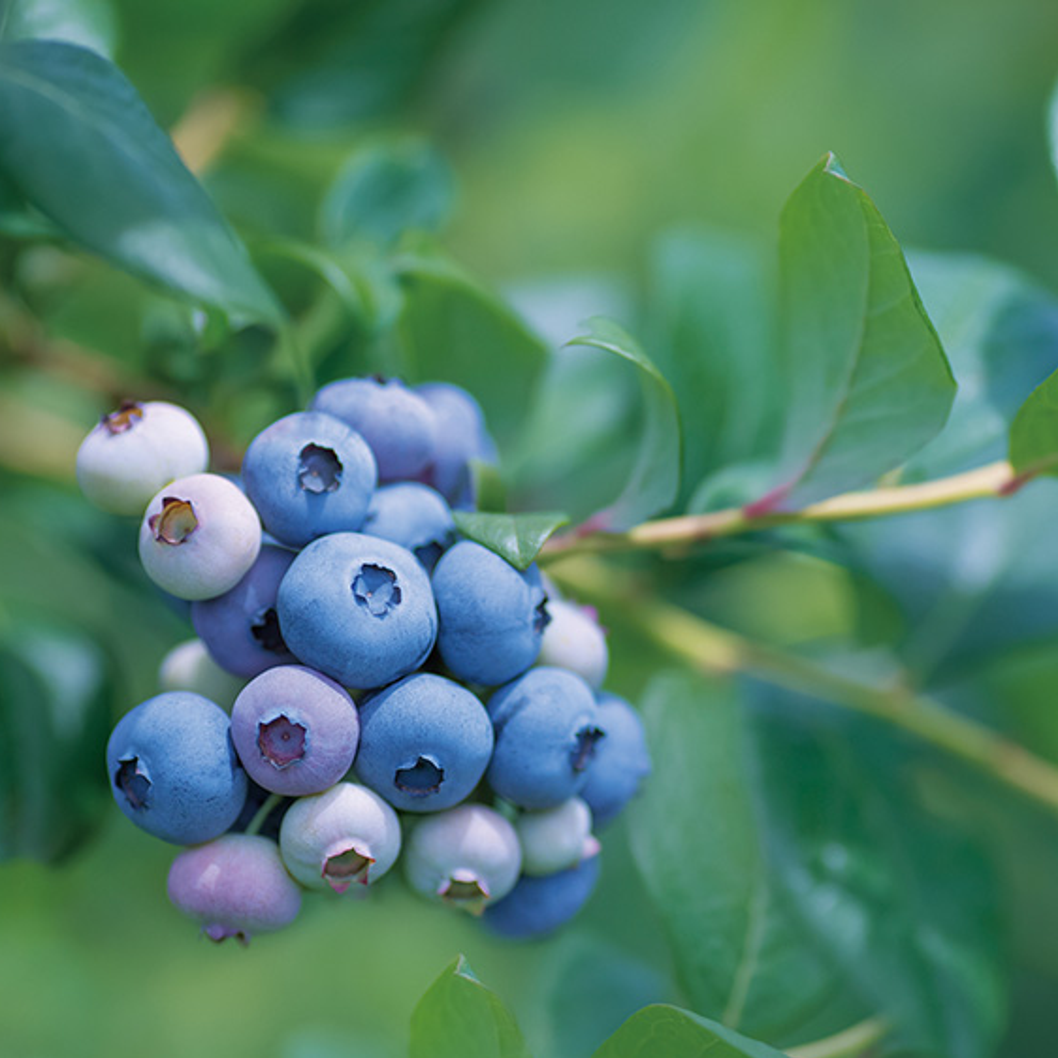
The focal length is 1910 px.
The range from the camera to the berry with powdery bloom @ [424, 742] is 7 inches.
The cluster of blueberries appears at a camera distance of 7 inches.
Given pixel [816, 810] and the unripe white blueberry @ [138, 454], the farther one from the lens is pixel [816, 810].
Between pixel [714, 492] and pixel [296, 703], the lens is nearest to pixel [296, 703].
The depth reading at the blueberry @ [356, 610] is 7 inches.
